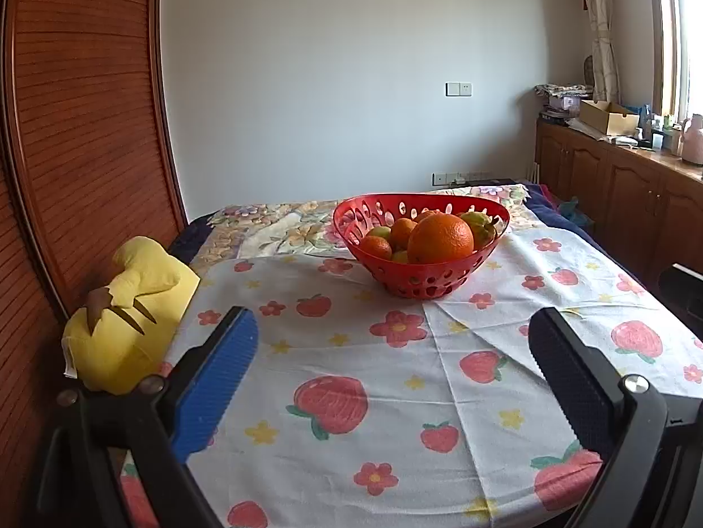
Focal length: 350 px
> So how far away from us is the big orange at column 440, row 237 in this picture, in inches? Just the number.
15.6
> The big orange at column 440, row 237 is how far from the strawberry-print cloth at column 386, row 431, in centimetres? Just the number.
21.9
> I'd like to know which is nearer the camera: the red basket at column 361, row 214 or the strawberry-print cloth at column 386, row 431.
strawberry-print cloth
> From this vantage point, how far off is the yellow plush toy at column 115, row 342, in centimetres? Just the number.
41.2
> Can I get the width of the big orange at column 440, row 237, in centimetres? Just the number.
7.7
